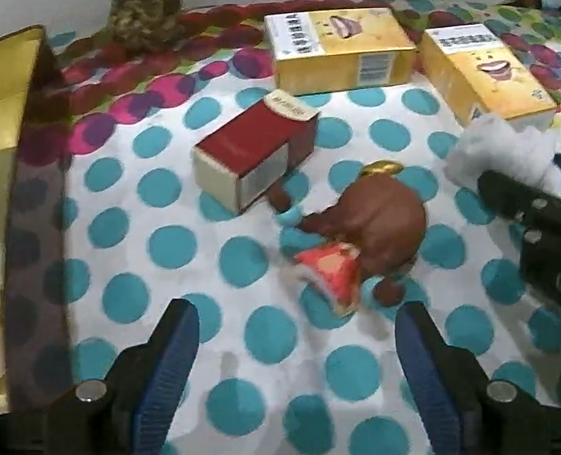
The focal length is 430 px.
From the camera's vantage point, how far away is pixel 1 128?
23.8 centimetres

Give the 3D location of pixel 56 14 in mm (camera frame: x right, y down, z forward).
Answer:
(-192, -175, 290)

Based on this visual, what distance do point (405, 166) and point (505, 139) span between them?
58 millimetres

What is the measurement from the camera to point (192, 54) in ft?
0.900

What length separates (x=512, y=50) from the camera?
27.6 centimetres

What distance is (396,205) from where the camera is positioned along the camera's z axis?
0.546 feet

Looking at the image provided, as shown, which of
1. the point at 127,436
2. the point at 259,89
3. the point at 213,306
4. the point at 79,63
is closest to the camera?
the point at 127,436

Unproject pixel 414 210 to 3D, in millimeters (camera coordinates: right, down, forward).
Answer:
(55, -6, 168)

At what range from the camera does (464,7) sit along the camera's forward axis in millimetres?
308

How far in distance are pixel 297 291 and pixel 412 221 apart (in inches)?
2.27

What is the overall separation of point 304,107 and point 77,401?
0.171 meters

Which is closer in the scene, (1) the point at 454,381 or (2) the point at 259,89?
(1) the point at 454,381

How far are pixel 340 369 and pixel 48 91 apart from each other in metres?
0.215

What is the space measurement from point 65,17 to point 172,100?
15.8cm

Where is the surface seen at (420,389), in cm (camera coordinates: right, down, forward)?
(3.4, 4.0, 9.5)

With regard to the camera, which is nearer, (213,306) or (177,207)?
(213,306)

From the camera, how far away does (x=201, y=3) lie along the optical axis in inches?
12.09

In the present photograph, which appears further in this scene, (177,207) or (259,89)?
(259,89)

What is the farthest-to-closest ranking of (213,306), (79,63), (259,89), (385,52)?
(79,63) → (259,89) → (385,52) → (213,306)

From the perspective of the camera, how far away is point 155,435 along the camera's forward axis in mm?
80

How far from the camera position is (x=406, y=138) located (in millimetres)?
230

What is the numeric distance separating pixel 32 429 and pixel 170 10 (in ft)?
0.858

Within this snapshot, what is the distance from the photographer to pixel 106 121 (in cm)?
24.2
